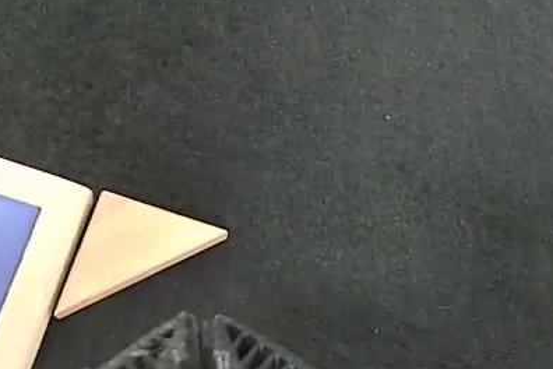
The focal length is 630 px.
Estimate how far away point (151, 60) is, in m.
0.187
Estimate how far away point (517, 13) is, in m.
0.216
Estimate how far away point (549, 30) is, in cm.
21.7
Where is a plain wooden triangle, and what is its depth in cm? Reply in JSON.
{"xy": [134, 248], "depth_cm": 16.6}
